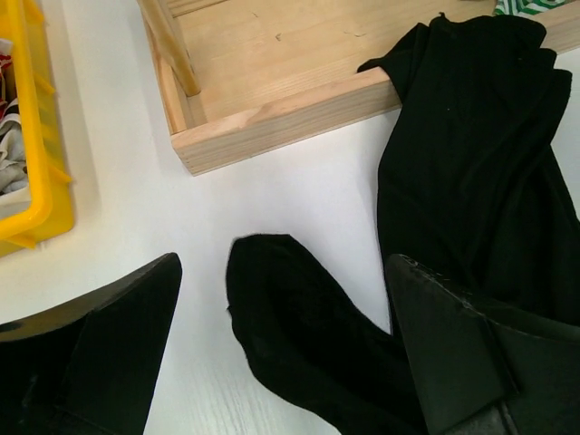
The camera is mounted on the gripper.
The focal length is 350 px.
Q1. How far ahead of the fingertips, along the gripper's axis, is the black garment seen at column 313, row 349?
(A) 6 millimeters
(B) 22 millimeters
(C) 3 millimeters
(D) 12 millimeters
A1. B

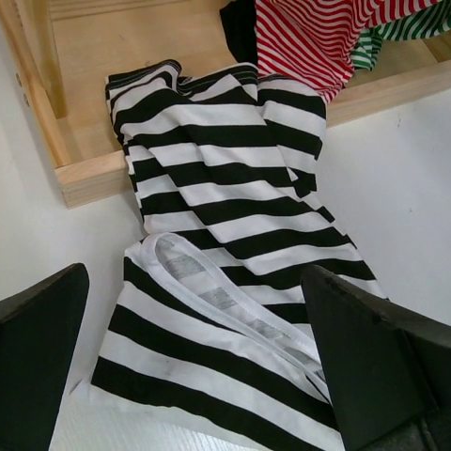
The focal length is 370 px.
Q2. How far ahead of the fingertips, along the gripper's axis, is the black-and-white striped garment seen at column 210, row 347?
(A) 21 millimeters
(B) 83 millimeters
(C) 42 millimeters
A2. C

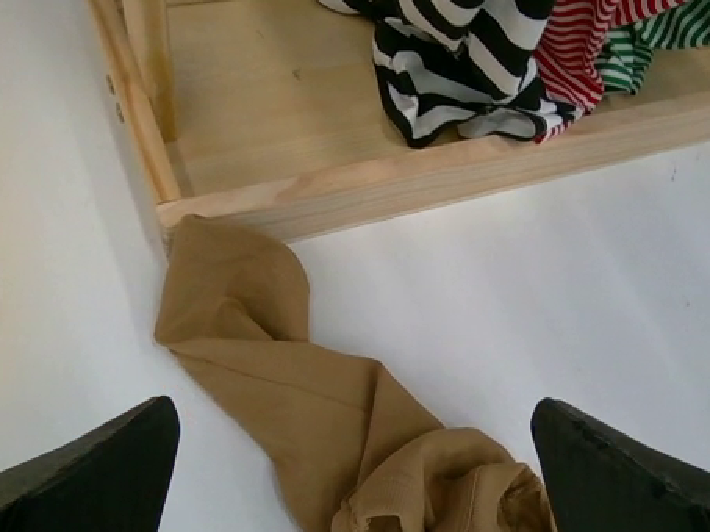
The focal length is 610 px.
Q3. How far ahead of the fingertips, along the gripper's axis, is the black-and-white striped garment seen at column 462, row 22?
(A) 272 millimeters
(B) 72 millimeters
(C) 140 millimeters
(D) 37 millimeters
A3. A

